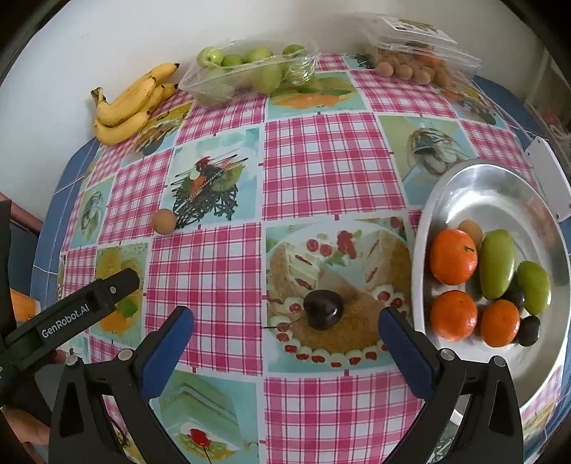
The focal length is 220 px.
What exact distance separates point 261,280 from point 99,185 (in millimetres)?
342

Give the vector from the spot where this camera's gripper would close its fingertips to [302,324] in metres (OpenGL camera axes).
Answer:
(0.012, -0.020, -0.021)

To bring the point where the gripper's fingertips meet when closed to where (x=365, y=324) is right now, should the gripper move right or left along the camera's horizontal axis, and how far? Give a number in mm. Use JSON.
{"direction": "right", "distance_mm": 56}

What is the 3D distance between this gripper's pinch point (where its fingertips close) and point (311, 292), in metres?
0.024

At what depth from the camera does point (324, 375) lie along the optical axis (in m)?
0.135

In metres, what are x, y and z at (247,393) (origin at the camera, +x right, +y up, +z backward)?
(-0.029, -0.114, -0.139)

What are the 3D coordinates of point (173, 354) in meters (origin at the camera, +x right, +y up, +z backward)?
(-0.050, -0.049, -0.081)

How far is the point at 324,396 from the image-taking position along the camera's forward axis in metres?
0.129

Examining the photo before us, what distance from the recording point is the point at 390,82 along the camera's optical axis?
21.5 cm

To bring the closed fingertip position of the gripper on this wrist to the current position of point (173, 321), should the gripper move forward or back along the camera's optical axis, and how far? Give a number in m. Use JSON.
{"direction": "back", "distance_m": 0.041}

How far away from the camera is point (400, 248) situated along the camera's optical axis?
152 millimetres

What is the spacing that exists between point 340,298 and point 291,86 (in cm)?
25.3

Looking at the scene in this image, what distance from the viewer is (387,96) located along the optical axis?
0.201 metres

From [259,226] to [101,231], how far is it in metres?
0.245

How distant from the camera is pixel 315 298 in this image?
139mm

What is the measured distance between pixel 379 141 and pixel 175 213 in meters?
0.219

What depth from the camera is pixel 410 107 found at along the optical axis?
0.625ft

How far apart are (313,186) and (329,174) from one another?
0.019 metres

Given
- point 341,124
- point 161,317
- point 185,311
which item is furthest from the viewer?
point 341,124

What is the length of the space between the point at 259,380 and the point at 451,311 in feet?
0.472

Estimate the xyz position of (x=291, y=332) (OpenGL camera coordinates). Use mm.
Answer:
(5, -63, -150)

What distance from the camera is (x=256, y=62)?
0.190 metres

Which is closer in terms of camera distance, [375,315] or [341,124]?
[375,315]

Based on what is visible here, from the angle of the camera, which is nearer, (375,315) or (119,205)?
(375,315)

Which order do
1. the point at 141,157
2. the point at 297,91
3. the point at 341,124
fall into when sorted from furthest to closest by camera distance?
the point at 141,157
the point at 297,91
the point at 341,124

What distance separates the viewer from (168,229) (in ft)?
0.612

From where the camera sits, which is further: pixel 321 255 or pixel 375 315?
pixel 321 255
